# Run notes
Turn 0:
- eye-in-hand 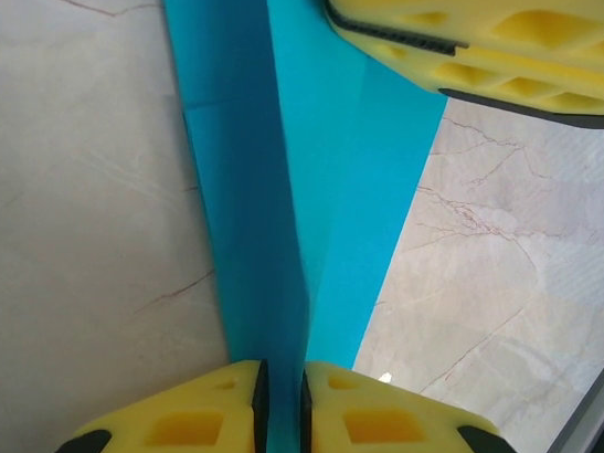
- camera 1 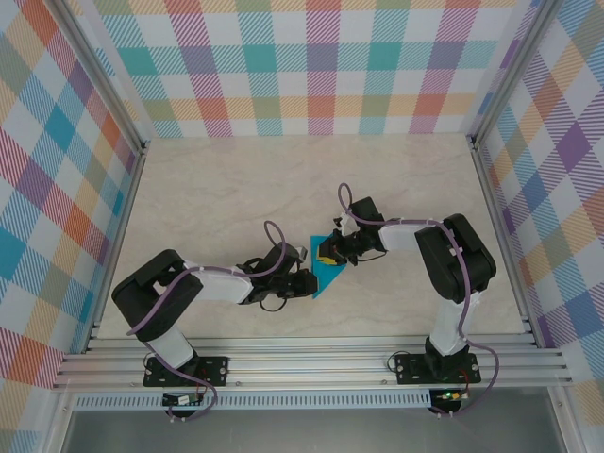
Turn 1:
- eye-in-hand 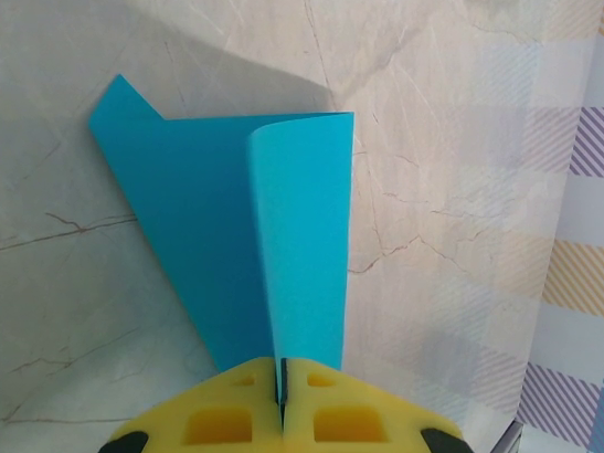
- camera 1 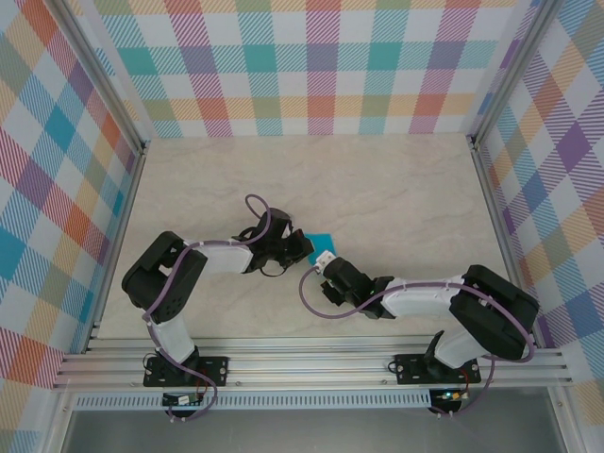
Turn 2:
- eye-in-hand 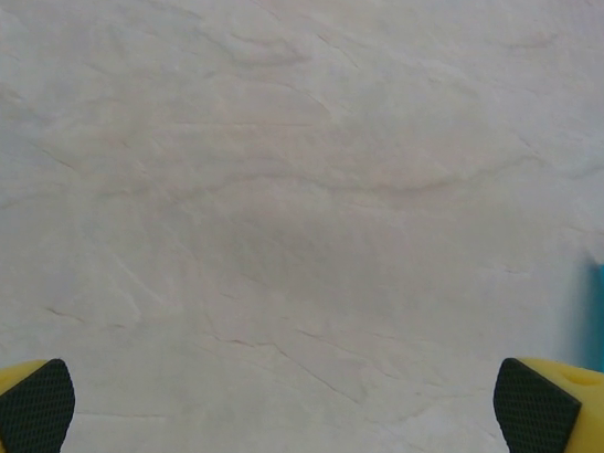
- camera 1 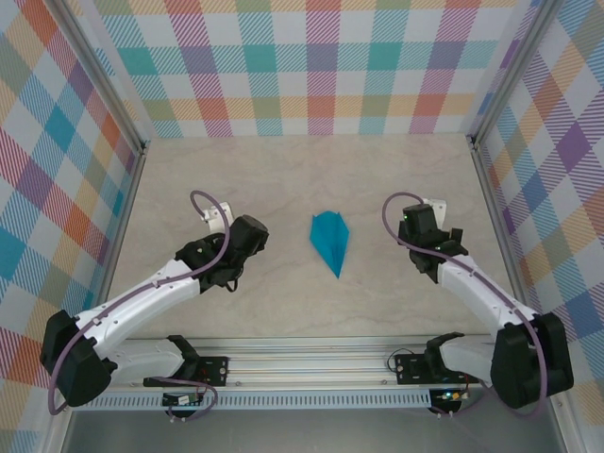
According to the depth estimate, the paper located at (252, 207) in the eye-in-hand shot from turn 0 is 8.3 cm from the camera.
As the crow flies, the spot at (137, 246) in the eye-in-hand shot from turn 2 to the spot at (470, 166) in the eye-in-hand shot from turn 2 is 25.1 cm.
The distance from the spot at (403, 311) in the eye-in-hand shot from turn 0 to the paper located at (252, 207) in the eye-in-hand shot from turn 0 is 7.0 cm.
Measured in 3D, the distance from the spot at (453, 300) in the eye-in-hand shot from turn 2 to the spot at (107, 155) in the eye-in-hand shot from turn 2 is 25.8 cm.
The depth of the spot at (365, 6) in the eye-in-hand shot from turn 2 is 39.4 cm.
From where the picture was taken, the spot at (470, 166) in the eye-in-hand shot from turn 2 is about 33.9 cm away.
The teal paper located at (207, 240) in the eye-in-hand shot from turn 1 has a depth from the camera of 9.8 cm.
